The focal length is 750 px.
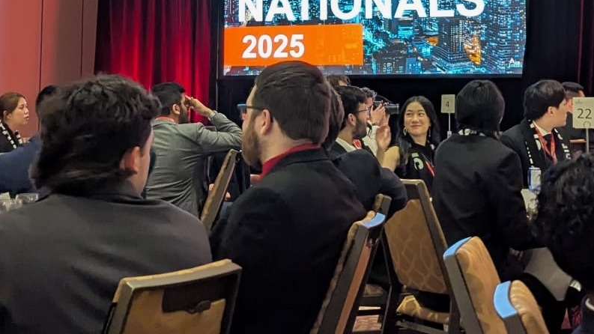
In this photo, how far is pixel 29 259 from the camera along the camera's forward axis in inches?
49.3

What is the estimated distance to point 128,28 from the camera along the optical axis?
8460mm

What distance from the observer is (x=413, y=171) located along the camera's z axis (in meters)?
4.47

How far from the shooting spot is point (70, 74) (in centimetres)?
855

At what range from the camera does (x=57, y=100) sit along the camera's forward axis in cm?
139

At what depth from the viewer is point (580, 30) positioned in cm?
678

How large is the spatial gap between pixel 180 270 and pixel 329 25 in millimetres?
6044

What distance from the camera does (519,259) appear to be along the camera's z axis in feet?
10.6

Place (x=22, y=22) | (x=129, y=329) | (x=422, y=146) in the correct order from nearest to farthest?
(x=129, y=329) → (x=422, y=146) → (x=22, y=22)

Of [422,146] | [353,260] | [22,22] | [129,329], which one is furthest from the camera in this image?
[22,22]

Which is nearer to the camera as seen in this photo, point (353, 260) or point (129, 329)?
point (129, 329)

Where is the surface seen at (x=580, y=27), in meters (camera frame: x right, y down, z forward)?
(2.62, -1.29, 6.77)

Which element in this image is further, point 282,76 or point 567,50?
point 567,50

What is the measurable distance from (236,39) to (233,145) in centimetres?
385

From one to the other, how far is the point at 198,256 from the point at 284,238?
224mm

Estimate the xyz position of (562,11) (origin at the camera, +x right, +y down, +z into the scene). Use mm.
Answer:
(2475, -1450, 6854)

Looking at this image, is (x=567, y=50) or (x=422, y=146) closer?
(x=422, y=146)

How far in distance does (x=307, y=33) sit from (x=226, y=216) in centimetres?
576

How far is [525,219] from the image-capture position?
2801 millimetres

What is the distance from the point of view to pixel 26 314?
1252 millimetres

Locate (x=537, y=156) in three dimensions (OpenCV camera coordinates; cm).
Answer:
(128, -5, 395)

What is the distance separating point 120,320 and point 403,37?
20.1 feet

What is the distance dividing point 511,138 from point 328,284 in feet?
8.45
